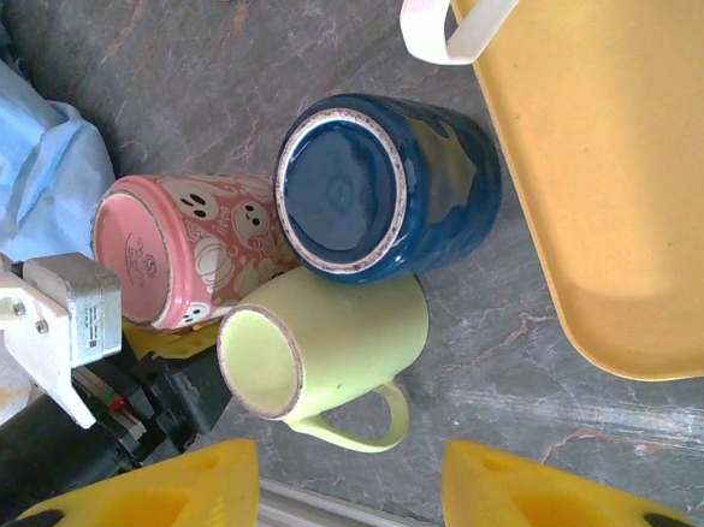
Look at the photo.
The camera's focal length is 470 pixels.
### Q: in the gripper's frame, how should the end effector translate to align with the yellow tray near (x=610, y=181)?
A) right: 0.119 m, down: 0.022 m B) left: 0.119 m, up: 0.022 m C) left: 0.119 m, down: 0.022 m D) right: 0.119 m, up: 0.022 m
D

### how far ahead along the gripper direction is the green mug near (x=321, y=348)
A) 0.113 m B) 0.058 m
A

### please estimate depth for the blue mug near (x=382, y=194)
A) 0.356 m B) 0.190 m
B

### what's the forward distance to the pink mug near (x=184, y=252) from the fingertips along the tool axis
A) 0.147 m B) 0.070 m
A

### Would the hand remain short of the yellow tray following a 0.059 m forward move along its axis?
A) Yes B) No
A

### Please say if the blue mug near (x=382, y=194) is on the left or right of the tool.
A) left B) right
B

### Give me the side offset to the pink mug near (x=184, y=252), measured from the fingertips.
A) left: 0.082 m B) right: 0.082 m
A

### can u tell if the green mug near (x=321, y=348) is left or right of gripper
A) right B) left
B

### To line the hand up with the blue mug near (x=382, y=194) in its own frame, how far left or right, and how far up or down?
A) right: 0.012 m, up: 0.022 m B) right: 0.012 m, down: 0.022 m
A

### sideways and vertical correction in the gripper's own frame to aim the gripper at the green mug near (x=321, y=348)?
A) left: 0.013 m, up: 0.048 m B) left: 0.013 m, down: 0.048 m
B

